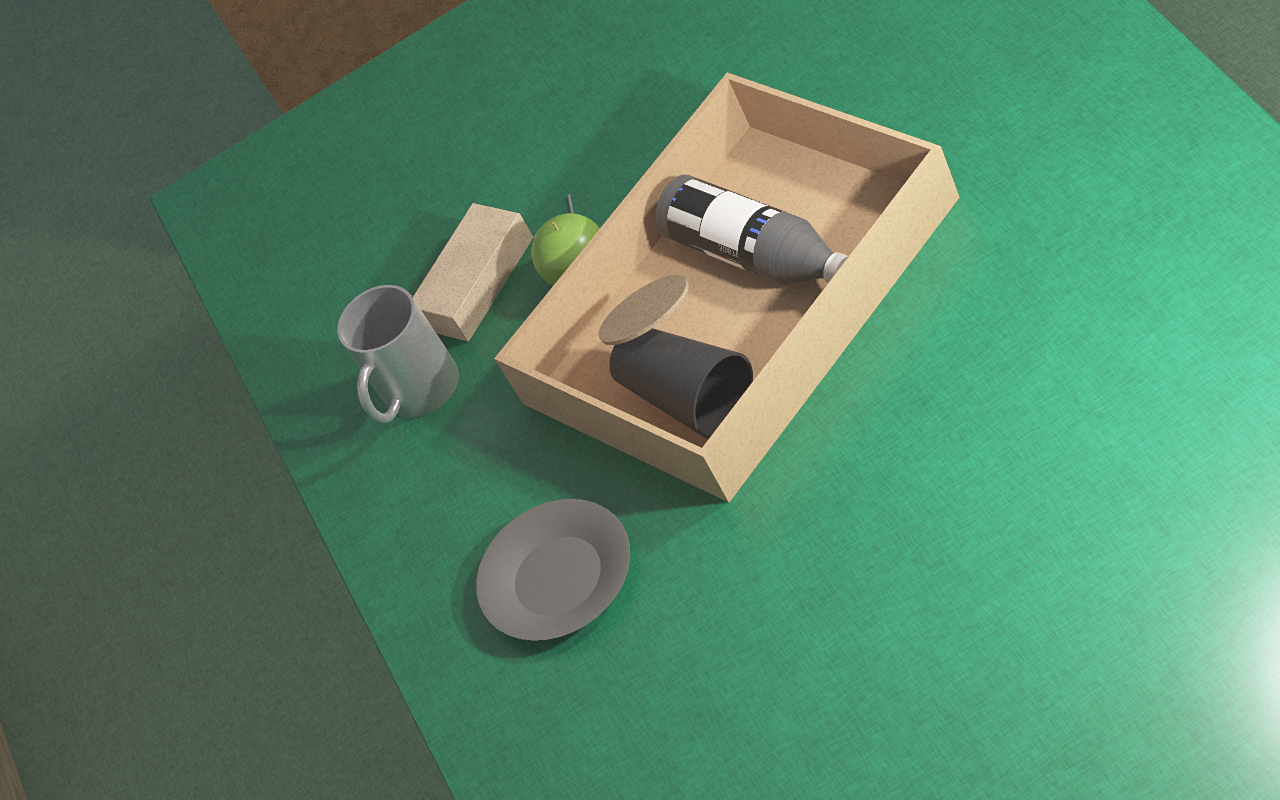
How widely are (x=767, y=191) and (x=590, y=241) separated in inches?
7.50

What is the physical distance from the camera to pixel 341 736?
3.333m

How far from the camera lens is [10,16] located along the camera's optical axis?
4547mm

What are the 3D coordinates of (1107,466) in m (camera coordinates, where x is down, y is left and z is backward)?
(0.057, -0.400, -2.096)

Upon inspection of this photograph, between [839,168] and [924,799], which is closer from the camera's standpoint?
[924,799]

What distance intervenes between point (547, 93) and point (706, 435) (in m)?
0.543

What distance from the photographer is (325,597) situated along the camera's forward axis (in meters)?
3.484

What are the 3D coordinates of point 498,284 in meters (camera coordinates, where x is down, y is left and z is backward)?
(-0.115, 0.141, -2.451)

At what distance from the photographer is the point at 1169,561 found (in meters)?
2.022

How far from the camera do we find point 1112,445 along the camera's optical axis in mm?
2107

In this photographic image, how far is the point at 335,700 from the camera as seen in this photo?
3372 millimetres

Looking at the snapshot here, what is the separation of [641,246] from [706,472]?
31.4cm

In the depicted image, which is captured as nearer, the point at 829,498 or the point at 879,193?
the point at 829,498

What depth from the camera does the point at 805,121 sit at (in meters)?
2.384

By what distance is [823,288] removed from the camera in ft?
7.589

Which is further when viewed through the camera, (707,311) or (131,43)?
(131,43)

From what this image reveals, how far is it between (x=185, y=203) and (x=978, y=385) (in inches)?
38.11

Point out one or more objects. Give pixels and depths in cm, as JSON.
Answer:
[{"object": "plate", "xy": [553, 569], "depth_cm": 222.6}, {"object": "bottle", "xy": [744, 232], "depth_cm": 230.4}]
